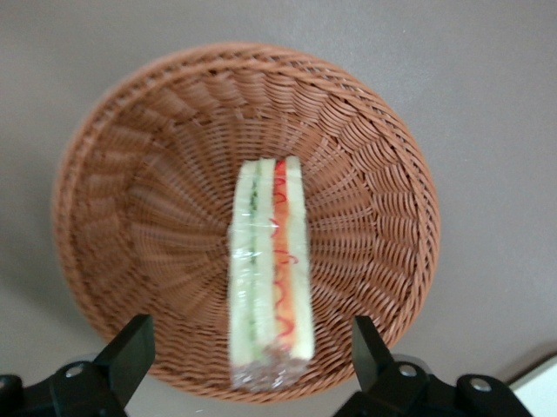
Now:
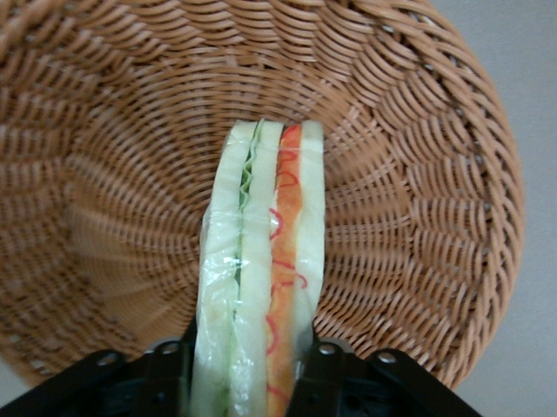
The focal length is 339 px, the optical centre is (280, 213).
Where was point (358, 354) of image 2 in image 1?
[347, 310]
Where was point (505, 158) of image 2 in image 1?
[418, 166]
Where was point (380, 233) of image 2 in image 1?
[352, 221]
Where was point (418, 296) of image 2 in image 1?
[384, 263]
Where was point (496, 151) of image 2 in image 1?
[413, 162]
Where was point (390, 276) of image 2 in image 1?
[363, 251]
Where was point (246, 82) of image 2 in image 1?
[251, 129]
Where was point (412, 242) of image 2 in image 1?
[375, 225]
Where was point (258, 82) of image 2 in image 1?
[258, 128]
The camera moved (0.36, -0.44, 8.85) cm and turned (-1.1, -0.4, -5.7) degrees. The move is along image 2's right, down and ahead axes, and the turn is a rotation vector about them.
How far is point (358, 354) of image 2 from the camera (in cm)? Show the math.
Match in image 1: (347, 310)
Lens distortion: small
With the camera's turn undone = (347, 310) rotated by (1.1, 0.4, 5.7) degrees = (339, 309)
Disparity in y = 309 − 354 = -45 px
Pixels from centre = 309 − 213 = 96 px
Depth = (focal length × move down − pixels from centre × move ahead) ÷ disparity = (339 × (-0.44) − 96 × 8.85) ÷ (-45) = (-149.16 − 849.6) ÷ (-45) = -998.76 ÷ (-45) = 22.2 cm
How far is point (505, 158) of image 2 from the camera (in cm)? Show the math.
Match in image 1: (418, 166)
Lens distortion: small
With the camera's turn undone = (418, 166) rotated by (1.1, 0.4, 5.7) degrees = (425, 173)
Disparity in x = 425 − 505 = -80 px
Pixels from centre = 425 − 280 = 145 px
Depth = (focal length × move right − pixels from centre × move ahead) ÷ disparity = (339 × 0.36 − 145 × 8.85) ÷ (-80) = (122.04 − 1283.25) ÷ (-80) = -1161.21 ÷ (-80) = 14.5 cm
